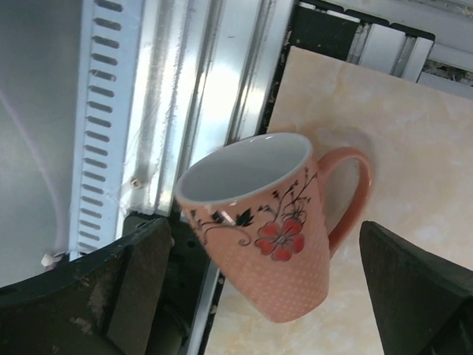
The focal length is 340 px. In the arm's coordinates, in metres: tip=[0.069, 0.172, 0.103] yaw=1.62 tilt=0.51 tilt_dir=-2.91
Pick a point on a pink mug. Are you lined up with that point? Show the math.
Pink mug: at (236, 179)
Where the gripper would land: (264, 216)
Gap right in the image ≈ -0.022 m
Gap up in the image ≈ 0.002 m
Image right, in the arm's axes = (cos(yaw), sin(yaw)) = (cos(1.62), sin(1.62)) = (-0.049, 0.999)
Image up, in the arm's axes = (-sin(yaw), cos(yaw)) = (-0.999, -0.049)
Move = gap right × image right + gap up × image up = -0.022 × (-0.049, 0.999) + 0.002 × (-0.999, -0.049) = (-0.001, -0.022) m
Goal = tip + move = (0.069, 0.172) + (-0.001, -0.022) = (0.068, 0.150) m
Distance to move = √((-0.001)² + (-0.022)²) = 0.022 m
Lined up (within 0.02 m)? 0.022 ≥ 0.02, so no
